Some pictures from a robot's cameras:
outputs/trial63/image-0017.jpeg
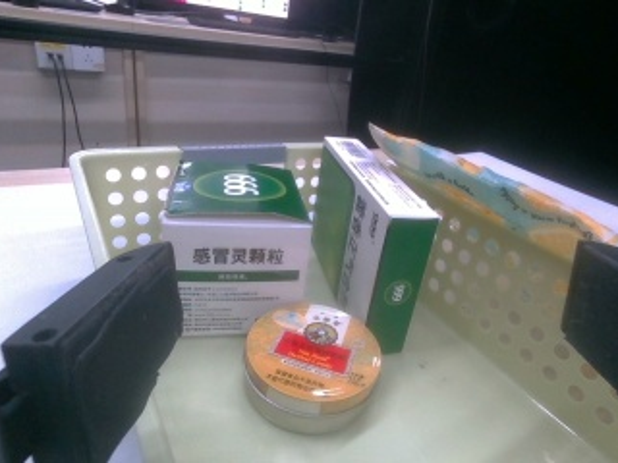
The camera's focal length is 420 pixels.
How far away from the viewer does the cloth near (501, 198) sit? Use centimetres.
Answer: about 21.0 cm
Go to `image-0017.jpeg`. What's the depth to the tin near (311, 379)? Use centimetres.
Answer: about 19.6 cm
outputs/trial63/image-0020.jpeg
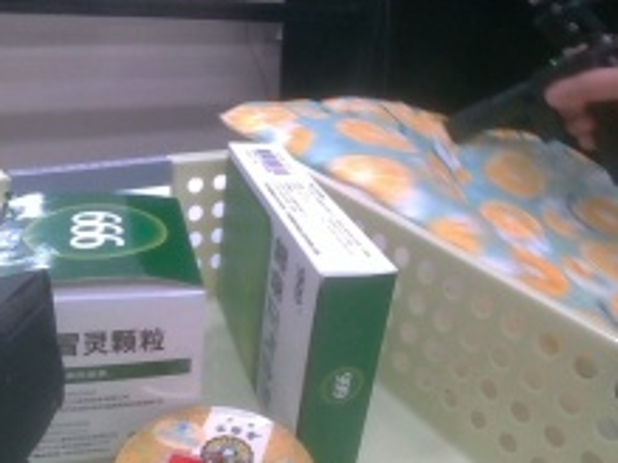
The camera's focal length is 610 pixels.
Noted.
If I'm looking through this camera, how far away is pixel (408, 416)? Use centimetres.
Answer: about 27.8 cm
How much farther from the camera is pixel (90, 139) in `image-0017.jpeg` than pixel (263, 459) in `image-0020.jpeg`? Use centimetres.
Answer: 118.0 cm
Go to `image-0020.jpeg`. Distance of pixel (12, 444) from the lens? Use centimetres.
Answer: about 7.6 cm
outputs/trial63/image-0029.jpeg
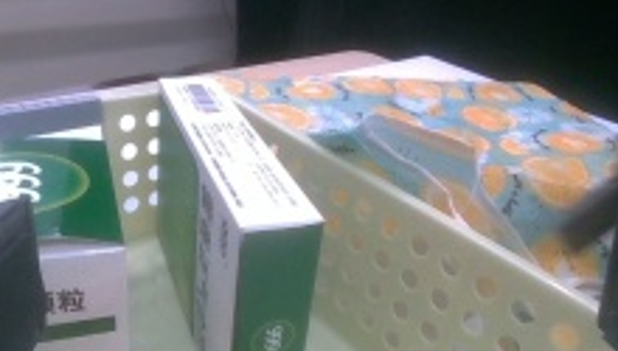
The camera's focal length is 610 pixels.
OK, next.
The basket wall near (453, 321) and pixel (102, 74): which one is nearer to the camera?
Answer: the basket wall near (453, 321)
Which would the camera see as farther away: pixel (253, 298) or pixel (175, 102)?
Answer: pixel (175, 102)
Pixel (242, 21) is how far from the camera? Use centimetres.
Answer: about 157.5 cm
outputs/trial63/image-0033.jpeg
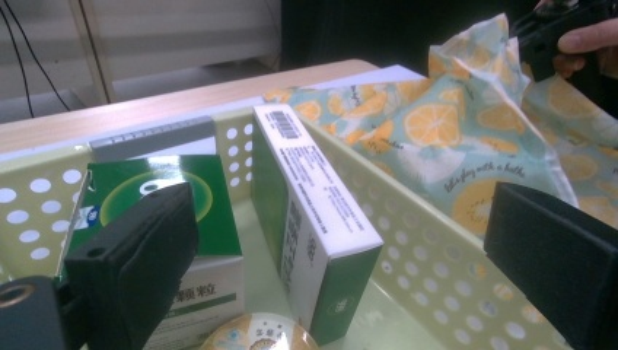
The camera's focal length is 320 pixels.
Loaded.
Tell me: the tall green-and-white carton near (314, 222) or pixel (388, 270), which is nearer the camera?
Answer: the tall green-and-white carton near (314, 222)
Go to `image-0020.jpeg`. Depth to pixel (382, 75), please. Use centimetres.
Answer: about 148.0 cm
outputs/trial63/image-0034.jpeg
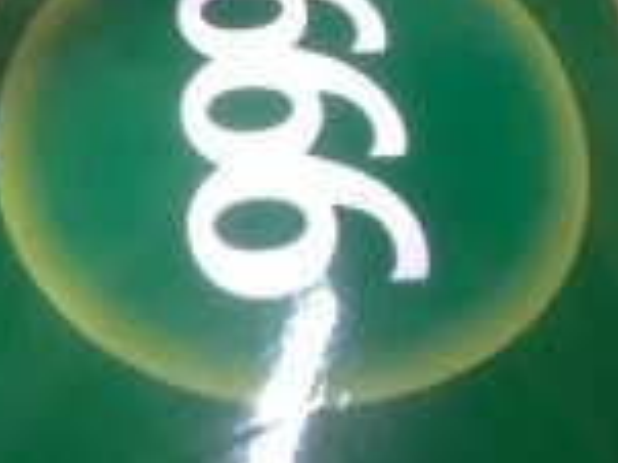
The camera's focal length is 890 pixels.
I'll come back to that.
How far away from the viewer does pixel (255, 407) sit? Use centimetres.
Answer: about 7.6 cm
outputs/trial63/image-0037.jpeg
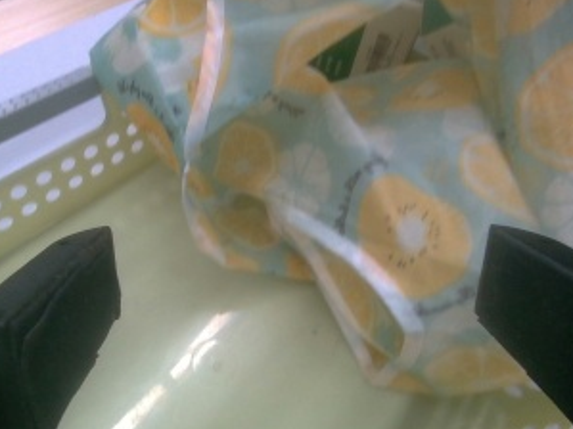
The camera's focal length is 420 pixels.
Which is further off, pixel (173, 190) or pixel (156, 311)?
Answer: pixel (173, 190)
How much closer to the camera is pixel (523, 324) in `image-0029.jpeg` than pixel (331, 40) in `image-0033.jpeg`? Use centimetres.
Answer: 111.7 cm
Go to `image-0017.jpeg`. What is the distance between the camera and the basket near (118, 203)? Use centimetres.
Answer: about 27.6 cm
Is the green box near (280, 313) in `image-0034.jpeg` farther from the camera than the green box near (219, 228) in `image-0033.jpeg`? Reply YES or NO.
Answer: NO
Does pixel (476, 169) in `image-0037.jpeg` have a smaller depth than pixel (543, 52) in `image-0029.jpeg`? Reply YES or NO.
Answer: YES
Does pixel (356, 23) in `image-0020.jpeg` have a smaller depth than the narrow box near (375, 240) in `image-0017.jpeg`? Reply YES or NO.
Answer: NO
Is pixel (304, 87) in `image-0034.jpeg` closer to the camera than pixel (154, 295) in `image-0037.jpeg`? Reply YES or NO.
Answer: YES
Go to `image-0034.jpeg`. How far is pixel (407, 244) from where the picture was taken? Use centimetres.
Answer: about 7.9 cm
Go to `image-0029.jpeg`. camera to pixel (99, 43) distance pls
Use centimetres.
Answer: about 165.3 cm
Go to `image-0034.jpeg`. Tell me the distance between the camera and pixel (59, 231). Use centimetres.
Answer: about 7.3 cm
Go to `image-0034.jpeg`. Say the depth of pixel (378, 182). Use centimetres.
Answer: about 7.9 cm
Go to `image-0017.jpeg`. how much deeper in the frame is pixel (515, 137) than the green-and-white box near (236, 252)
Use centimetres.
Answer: about 88.3 cm
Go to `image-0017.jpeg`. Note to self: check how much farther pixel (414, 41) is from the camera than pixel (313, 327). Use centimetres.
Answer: about 119.2 cm
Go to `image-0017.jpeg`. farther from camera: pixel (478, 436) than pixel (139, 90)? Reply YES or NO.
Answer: NO
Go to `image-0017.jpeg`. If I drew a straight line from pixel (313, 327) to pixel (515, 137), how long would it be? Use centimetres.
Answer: about 108.1 cm
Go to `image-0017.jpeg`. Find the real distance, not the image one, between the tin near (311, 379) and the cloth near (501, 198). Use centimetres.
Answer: about 13.1 cm
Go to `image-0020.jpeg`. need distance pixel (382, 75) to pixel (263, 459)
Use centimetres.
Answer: about 136.0 cm
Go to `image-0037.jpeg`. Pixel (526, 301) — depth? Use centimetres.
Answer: about 8.3 cm
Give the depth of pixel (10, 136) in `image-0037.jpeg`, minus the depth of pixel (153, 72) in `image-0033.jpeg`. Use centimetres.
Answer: -123.2 cm
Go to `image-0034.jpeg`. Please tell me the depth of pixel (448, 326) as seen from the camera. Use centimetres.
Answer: about 8.0 cm
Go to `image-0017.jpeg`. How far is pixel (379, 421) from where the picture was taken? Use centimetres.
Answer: about 20.9 cm
